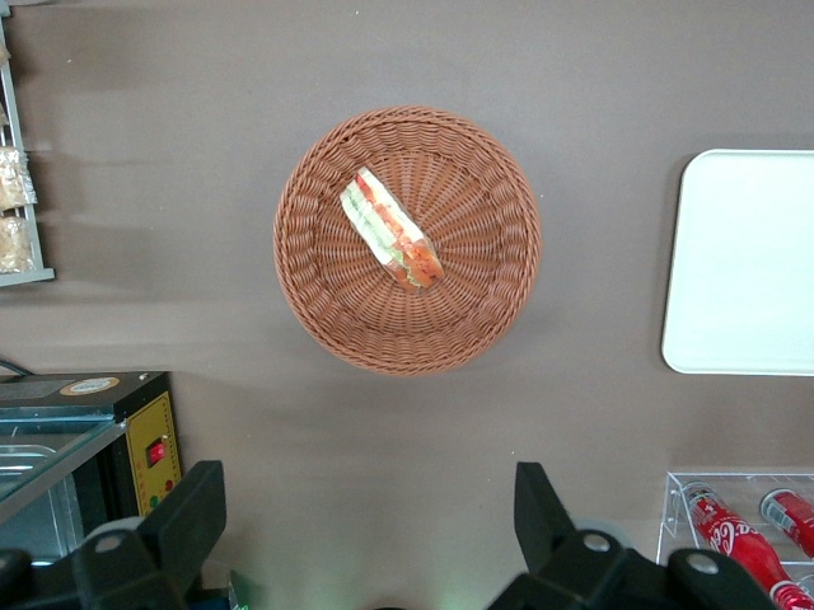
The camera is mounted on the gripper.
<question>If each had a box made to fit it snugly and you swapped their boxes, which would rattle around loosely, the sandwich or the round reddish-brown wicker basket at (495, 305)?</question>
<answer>The sandwich.</answer>
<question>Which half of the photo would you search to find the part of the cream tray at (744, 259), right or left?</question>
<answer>Right.</answer>
